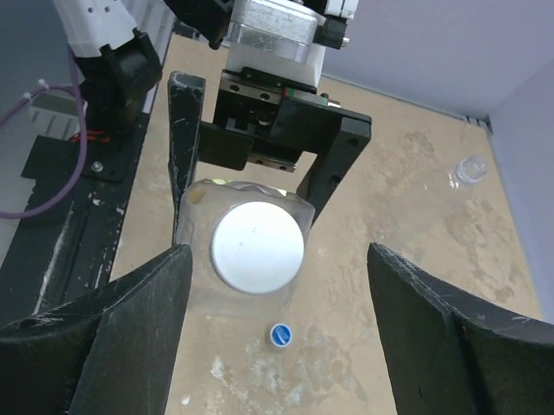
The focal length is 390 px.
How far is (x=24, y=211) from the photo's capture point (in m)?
0.458

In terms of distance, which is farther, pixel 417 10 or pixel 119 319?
pixel 417 10

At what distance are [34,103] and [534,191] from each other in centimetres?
88.6

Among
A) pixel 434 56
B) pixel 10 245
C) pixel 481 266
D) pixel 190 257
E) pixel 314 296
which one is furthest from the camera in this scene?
pixel 434 56

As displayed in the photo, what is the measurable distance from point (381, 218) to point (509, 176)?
1.226ft

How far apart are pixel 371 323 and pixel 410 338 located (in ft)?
1.566

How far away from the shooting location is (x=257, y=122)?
0.283 metres

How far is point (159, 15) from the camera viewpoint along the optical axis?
27.06 inches

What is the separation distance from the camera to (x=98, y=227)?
481 millimetres

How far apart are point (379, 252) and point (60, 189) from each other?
0.468 meters

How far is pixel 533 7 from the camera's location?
68.4cm

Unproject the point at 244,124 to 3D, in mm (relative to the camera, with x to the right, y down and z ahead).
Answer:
(-24, -61, 284)

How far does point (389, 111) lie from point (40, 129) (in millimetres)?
614

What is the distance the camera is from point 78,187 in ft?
1.618

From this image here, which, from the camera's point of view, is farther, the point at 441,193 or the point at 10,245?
the point at 441,193

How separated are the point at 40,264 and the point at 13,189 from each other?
0.340 ft

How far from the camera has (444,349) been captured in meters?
0.077

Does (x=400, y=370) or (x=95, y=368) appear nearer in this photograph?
(x=95, y=368)

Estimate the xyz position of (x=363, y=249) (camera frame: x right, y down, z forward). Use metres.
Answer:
(0.135, 0.066, 0.601)

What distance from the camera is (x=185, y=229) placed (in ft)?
0.692

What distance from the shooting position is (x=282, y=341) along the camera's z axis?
478 millimetres

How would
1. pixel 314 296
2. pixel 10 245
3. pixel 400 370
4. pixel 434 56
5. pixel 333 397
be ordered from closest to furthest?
1. pixel 400 370
2. pixel 10 245
3. pixel 333 397
4. pixel 314 296
5. pixel 434 56

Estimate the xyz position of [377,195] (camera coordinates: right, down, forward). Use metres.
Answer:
(0.173, -0.020, 0.663)
